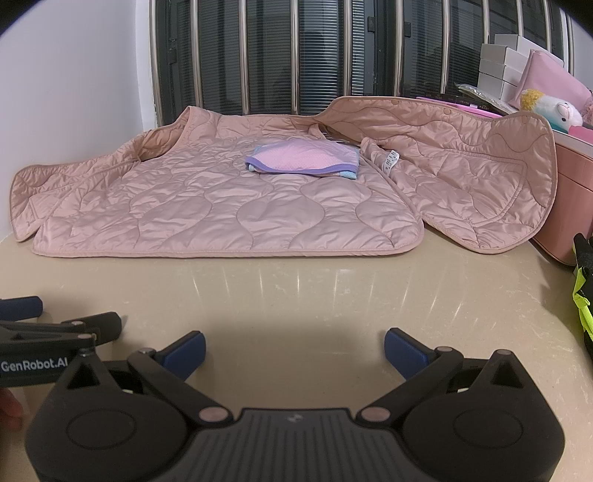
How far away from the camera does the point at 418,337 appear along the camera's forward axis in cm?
15.8

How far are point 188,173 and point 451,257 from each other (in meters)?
0.384

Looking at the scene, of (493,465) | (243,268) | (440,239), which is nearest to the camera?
(493,465)

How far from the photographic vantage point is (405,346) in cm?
11.4

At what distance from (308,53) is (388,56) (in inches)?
8.56

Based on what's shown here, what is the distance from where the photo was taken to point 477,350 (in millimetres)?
145

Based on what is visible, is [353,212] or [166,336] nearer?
[166,336]

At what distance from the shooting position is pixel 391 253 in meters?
0.218

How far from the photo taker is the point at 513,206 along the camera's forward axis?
24.9cm

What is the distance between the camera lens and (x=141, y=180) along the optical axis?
0.376 m

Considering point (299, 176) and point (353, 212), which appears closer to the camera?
point (353, 212)

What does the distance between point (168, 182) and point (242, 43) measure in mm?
466

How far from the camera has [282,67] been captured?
586mm

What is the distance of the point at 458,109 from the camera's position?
360 mm

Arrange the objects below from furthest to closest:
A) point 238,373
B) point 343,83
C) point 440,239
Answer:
point 343,83
point 440,239
point 238,373

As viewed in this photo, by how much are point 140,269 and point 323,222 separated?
0.564 feet

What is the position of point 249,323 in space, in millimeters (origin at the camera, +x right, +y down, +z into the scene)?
(-29, 34, 170)

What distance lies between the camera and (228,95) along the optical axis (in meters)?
0.644

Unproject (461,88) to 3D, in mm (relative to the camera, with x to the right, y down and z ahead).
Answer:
(420, -461, 493)

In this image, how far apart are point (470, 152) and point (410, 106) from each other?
14.0 cm

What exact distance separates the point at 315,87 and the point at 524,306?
0.707m

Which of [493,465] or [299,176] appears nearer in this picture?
[493,465]

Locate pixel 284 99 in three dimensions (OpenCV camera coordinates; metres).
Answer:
(-0.032, -0.461, 0.646)
